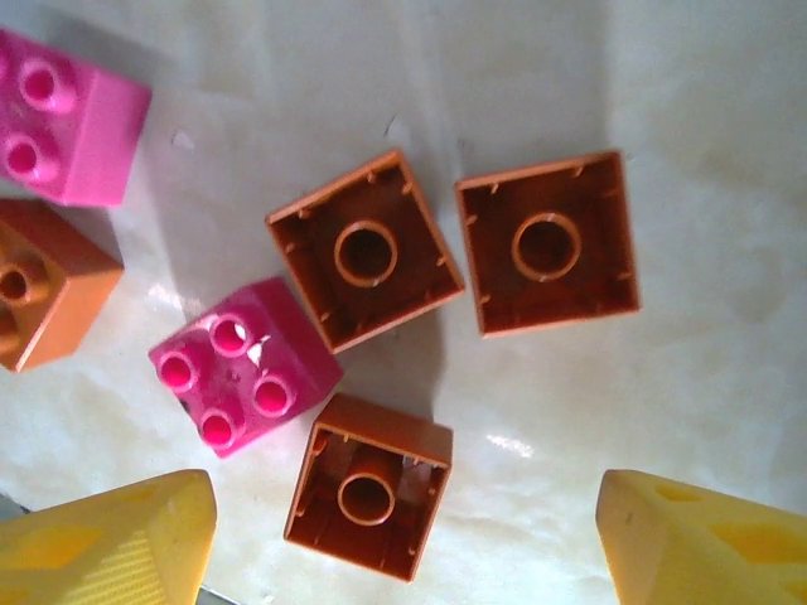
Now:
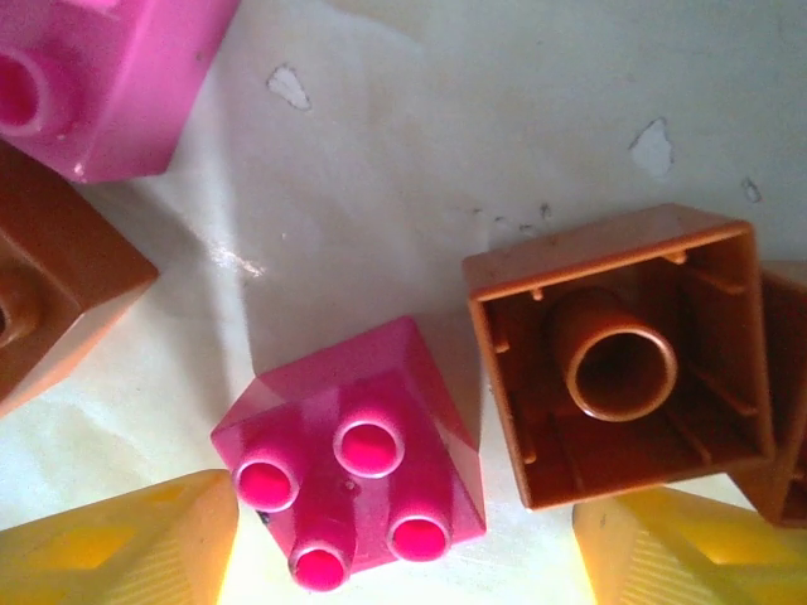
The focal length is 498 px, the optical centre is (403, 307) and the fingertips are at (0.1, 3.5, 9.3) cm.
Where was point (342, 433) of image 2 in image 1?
[214, 327]
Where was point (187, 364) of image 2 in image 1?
[148, 330]
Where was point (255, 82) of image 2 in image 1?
[165, 142]
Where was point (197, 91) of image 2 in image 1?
[133, 154]
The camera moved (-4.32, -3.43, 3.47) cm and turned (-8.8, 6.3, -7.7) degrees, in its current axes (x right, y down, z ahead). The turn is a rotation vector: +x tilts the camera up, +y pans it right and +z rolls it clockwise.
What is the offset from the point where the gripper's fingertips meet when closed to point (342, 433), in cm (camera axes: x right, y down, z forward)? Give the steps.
Match in image 1: (214, 327)
Lens distortion: small
With the camera's turn undone = (214, 327) rotated by (8.8, -6.3, 7.7) degrees = (150, 218)
Disparity in y = 218 - 433 = -215 px
Pixels from centre = 218 - 307 = -89 px
Depth = (focal length × move down - pixels from centre × move ahead) / disparity = (498 × (-3.43) - (-89) × 3.47) / (-215) = (-1708.14 - (-308.83)) / (-215) = -1399.31 / (-215) = 6.5 cm
Right of the camera = (x - centre x) × depth / focal length = (342 - 403) × 6.5 / 498 = -0.8 cm
Down from the camera = (y - centre y) × depth / focal length = (433 - 307) × 6.5 / 498 = 1.6 cm
From the fingertips = (right, down, depth) - fingertips = (-0.8, 1.6, 6.5) - (0.1, 3.5, 9.3) = (-0.9, -1.9, -2.8) cm
Would closing now pinch that exact spot? no
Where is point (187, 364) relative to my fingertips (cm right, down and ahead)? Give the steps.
Match in image 1: (148, 330)
Lens distortion: small
With the camera's turn undone = (148, 330) rotated by (8.8, -6.3, 7.7) degrees = (76, 211)
Disparity in y = 211 - 364 = -153 px
Pixels from centre = 211 - 307 = -96 px
Depth = (focal length × move down - pixels from centre × move ahead) / disparity = (498 × (-3.43) - (-96) × 3.47) / (-153) = (-1708.14 - (-333.12)) / (-153) = -1375.02 / (-153) = 9.0 cm
Right of the camera = (x - centre x) × depth / focal length = (187 - 403) × 9.0 / 498 = -3.9 cm
Down from the camera = (y - centre y) × depth / focal length = (364 - 307) × 9.0 / 498 = 1.0 cm
From the fingertips = (right, down, depth) - fingertips = (-3.9, 1.0, 9.0) - (0.1, 3.5, 9.3) = (-4.0, -2.5, -0.3) cm
Would closing now pinch that exact spot? no
